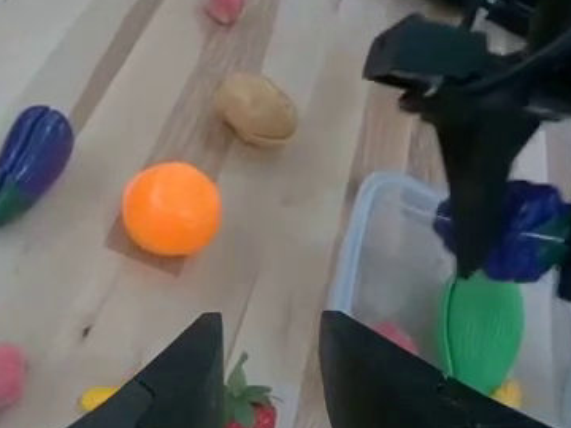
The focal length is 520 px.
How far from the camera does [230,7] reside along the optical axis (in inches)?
15.85

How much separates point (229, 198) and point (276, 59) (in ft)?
0.465

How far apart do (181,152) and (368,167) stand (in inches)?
5.62

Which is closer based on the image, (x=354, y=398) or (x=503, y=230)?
(x=354, y=398)

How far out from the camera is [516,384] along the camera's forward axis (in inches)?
13.64

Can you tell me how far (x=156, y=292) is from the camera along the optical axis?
281 mm

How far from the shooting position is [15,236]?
26.3cm

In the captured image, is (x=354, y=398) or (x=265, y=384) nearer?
(x=354, y=398)

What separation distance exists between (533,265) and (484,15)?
15.02 inches

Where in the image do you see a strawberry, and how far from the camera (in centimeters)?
(248, 424), 23.8 centimeters

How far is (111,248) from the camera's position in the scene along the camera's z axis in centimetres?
28.3

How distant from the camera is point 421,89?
236 millimetres

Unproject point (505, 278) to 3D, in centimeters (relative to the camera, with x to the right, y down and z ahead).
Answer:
(10.2, 3.1, 25.4)

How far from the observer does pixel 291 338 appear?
0.302 m

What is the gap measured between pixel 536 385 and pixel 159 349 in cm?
25.5

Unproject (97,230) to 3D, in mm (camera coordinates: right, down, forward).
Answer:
(-107, 9, 284)

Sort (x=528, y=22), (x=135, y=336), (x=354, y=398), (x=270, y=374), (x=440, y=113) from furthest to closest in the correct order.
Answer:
(x=528, y=22) > (x=270, y=374) > (x=135, y=336) > (x=440, y=113) > (x=354, y=398)

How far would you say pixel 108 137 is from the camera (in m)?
0.317
